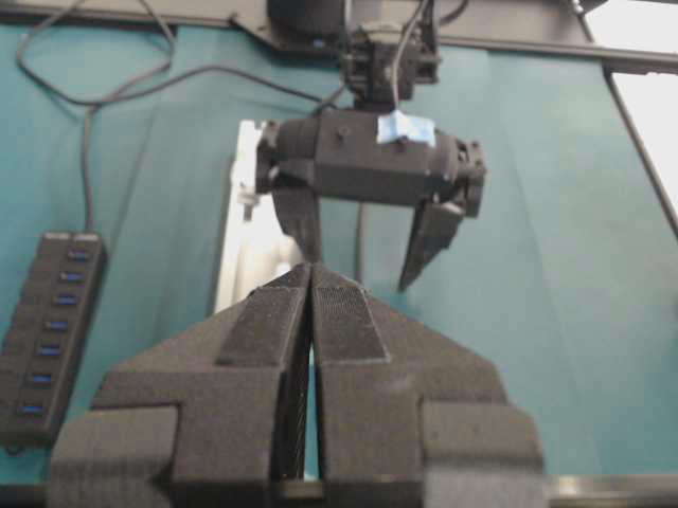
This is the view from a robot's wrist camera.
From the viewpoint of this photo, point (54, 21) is 727 millimeters away.
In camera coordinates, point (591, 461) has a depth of 419 millimeters.
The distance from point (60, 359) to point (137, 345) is 49 millimeters.
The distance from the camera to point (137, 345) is 456 millimeters.
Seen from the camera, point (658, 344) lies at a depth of 489 millimeters.
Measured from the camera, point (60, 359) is 436 millimeters away.
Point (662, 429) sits 440 millimeters from the camera.
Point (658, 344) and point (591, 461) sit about 121 millimeters from each other.
